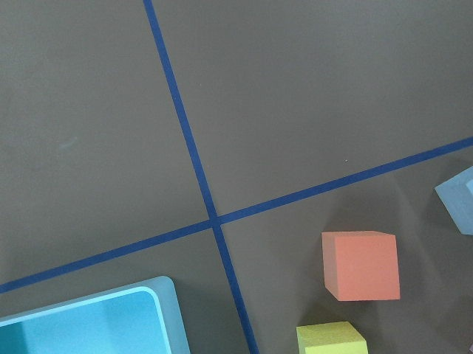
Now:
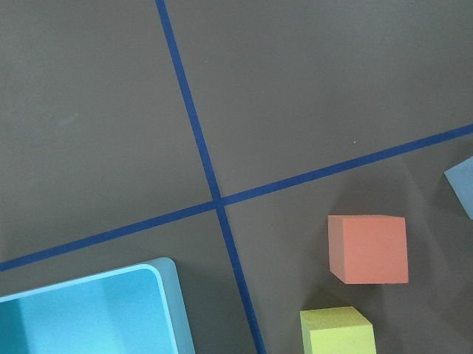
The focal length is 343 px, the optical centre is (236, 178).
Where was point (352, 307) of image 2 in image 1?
[347, 322]
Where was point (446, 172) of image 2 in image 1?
[435, 188]
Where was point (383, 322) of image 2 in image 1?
[379, 336]
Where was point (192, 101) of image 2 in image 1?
[188, 123]
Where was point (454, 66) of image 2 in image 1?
[441, 84]
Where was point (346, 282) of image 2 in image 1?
[339, 299]
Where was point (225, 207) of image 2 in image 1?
[222, 226]
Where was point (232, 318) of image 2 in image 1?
[230, 335]
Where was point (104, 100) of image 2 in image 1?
[103, 124]
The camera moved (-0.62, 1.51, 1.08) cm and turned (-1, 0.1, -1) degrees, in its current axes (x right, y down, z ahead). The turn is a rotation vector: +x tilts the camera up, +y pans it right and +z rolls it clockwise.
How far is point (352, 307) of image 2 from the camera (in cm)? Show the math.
Same point in image 1: (347, 322)
Lens distortion: small
With the camera's turn undone = (347, 322) rotated by (1, -0.1, 1) degrees = (343, 317)
Disparity in y = 317 - 307 = 10 px
Pixels from centre = 317 - 178 = 139 px
Depth = (focal length * move down - pixels from centre * move ahead) / disparity = (343 * 1.51 - 139 * 1.08) / 10 = (517.93 - 150.12) / 10 = 367.81 / 10 = 36.8 cm
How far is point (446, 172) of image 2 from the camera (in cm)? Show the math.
Same point in image 1: (435, 188)
Lens distortion: small
With the camera's turn undone = (435, 188) rotated by (1, -0.1, 1) degrees = (434, 185)
Disparity in y = 185 - 172 = 13 px
Pixels from centre = 185 - 178 = 7 px
Depth = (focal length * move down - pixels from centre * move ahead) / disparity = (343 * 1.51 - 7 * 1.08) / 13 = (517.93 - 7.56) / 13 = 510.37 / 13 = 39.3 cm
